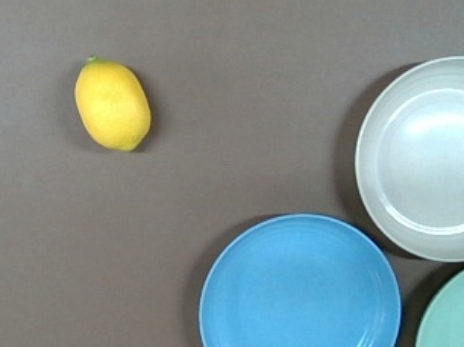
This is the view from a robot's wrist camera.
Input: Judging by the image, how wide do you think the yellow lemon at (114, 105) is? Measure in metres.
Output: Close to 0.061 m.
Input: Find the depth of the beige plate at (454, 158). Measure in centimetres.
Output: The depth is 57.8 cm.
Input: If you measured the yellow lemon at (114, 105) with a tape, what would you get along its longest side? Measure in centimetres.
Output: Best guess, 9.0 cm.
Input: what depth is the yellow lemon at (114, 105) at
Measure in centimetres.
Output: Close to 51.7 cm.
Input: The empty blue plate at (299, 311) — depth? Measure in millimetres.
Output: I'd estimate 590 mm.
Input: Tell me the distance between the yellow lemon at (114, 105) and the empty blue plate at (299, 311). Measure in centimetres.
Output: approx 27.8 cm
